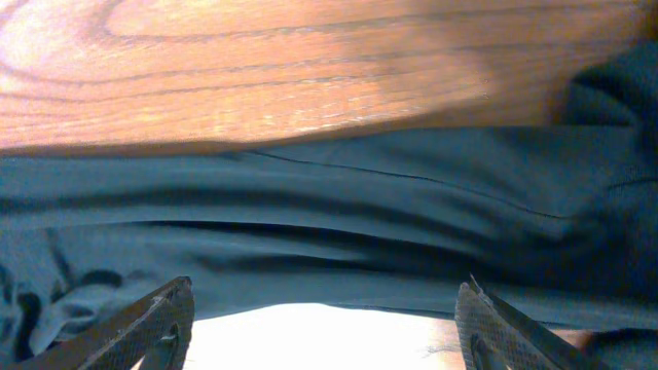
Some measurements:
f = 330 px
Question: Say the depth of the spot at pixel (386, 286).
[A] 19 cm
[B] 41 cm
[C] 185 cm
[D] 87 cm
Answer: [A]

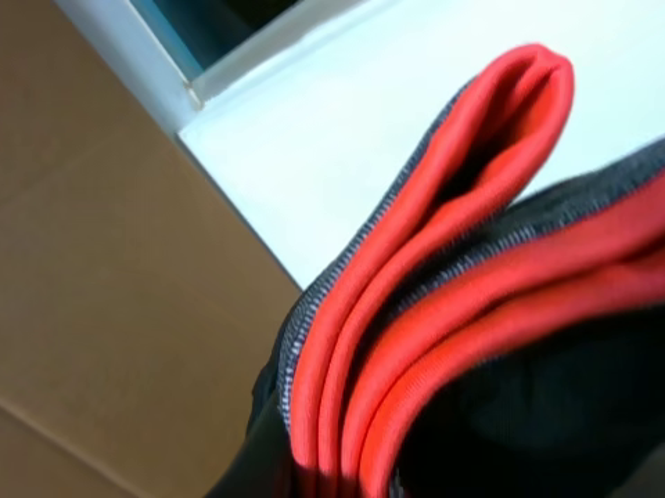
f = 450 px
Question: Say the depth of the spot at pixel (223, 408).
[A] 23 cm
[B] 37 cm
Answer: [B]

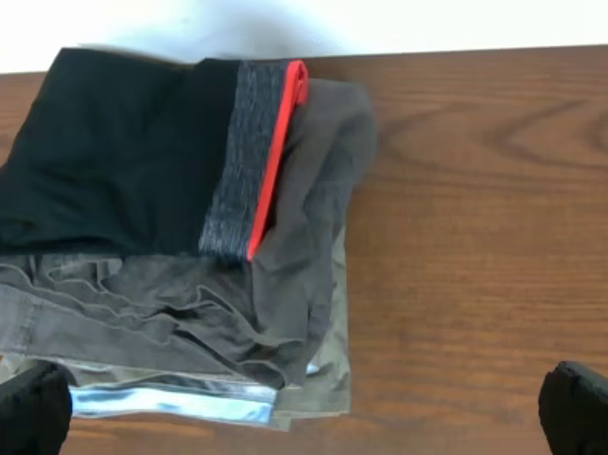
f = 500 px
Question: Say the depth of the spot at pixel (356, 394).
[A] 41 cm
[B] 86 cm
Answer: [A]

